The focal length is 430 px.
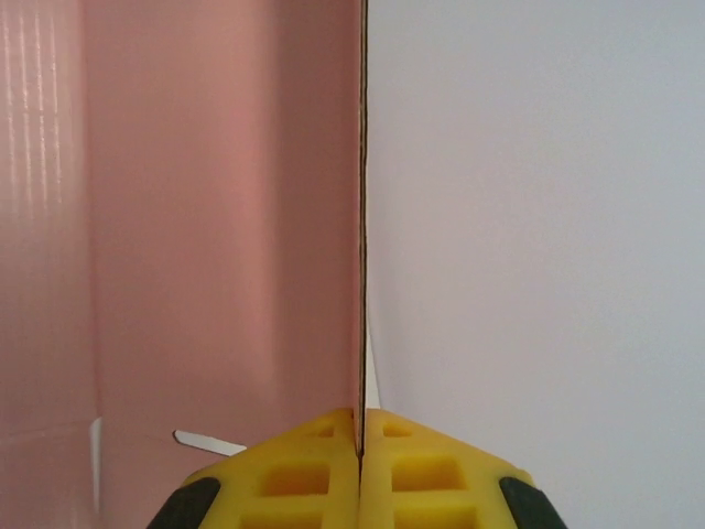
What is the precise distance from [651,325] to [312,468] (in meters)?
0.446

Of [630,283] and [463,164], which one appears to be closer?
[630,283]

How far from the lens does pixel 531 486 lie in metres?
0.062

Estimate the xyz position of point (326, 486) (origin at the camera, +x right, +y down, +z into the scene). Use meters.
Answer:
(-0.004, 0.034, 0.066)

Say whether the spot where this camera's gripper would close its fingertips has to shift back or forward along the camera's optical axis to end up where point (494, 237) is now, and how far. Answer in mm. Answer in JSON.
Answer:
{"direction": "forward", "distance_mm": 369}

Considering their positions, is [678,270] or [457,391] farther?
[457,391]

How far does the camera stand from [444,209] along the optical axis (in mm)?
483

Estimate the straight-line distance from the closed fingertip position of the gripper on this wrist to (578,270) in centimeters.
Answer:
40.5

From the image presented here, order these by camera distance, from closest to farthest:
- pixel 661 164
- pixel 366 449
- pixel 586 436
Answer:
1. pixel 366 449
2. pixel 661 164
3. pixel 586 436

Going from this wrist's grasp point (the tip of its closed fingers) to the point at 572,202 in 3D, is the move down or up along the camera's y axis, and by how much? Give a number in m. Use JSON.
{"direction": "up", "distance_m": 0.097}

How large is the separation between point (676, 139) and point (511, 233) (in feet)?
0.534

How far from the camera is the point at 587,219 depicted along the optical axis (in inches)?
16.56

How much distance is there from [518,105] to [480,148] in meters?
0.055

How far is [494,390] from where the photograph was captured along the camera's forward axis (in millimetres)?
483

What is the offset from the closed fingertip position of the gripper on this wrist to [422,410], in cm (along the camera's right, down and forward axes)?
(8.2, 14.4, 43.2)

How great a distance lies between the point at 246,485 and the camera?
6.2 centimetres

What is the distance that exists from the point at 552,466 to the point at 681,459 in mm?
118

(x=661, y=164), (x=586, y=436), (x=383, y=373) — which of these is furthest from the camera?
(x=383, y=373)

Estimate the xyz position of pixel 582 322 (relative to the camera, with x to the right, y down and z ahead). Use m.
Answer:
(0.231, 0.059, 0.434)

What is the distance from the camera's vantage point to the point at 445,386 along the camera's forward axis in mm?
509

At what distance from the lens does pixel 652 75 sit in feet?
1.256

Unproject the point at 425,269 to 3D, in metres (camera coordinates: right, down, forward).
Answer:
(0.083, 0.007, 0.502)

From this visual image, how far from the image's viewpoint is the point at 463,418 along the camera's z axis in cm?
50.4

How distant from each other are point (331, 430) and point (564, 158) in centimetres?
42.4

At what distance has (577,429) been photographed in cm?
44.8

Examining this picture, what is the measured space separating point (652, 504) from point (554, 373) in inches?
6.05
